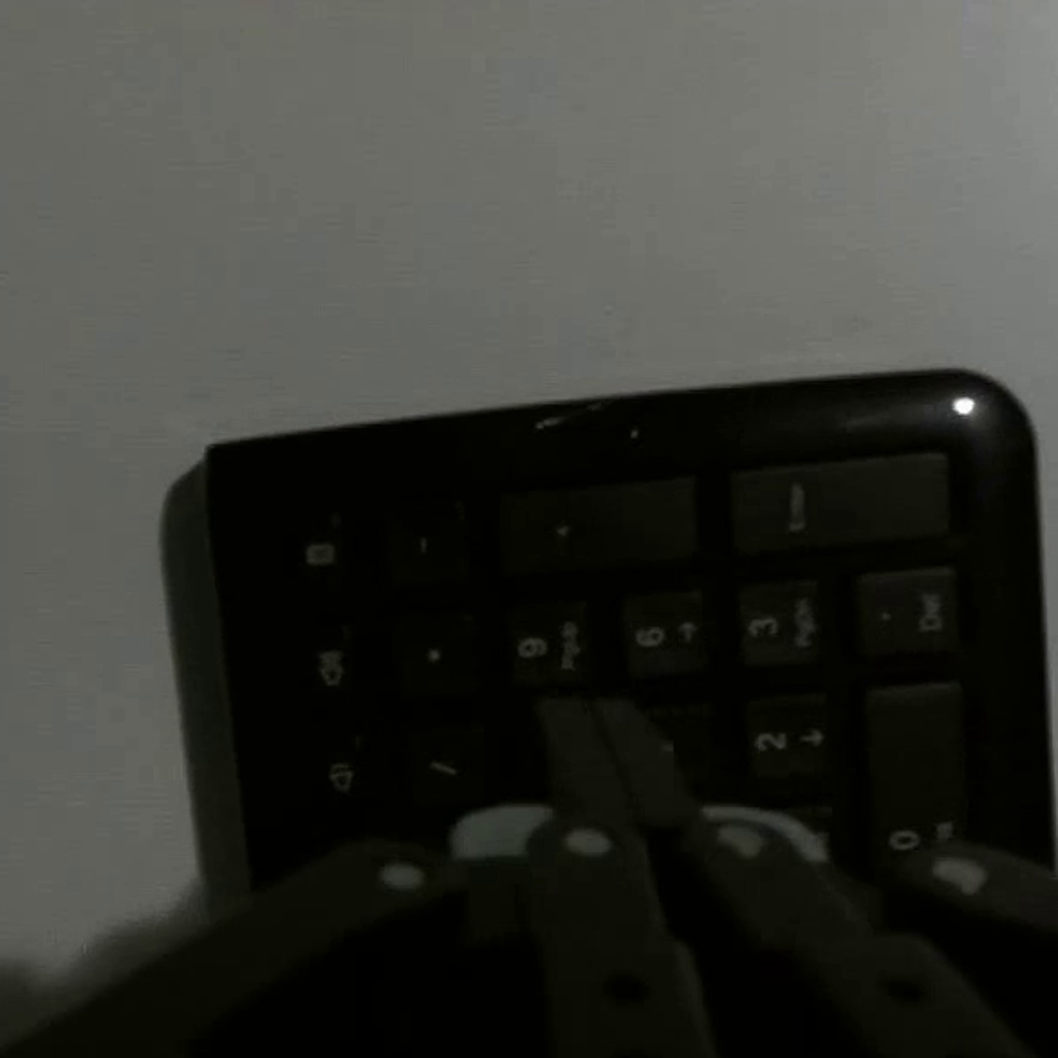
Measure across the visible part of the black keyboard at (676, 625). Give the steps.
Real size ≈ 13.7 cm
Opposite edges: (218, 639), (1039, 615)
Size in pixels = √((1039 - 218)² + (639 - 615)²) = 821 px
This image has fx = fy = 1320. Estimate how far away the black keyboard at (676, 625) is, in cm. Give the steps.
Depth = focal length × real size / size in pixels = 1320 × 13.7 / 821 = 22.0 cm
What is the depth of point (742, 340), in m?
0.233
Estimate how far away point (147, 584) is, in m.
0.254
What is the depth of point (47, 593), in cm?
25.7
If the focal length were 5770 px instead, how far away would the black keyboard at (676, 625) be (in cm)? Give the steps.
Depth = focal length × real size / size in pixels = 5770 × 13.7 / 821 = 96.3 cm
